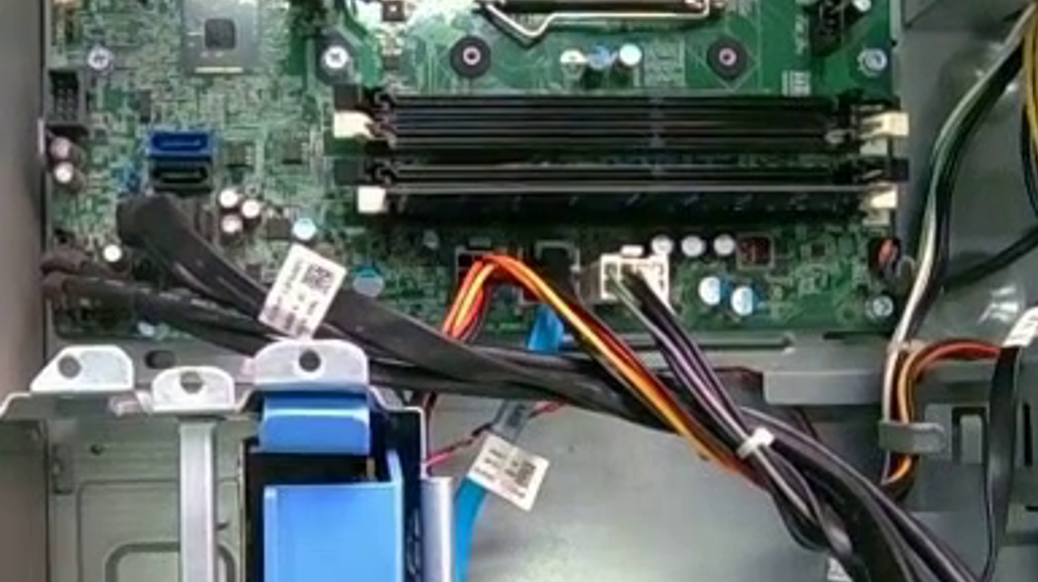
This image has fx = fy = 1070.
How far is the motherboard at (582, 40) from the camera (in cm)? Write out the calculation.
Actual span ≈ 24.4 cm
Opposite edges: (49, 40), (891, 40)
Span in pixels = 891 - 49 = 842 px
Depth = focal length * actual span / span in pixels = 1070 * 24.4 / 842 = 31.0 cm
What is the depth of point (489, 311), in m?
0.293
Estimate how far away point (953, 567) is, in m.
0.229
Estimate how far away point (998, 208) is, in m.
0.320
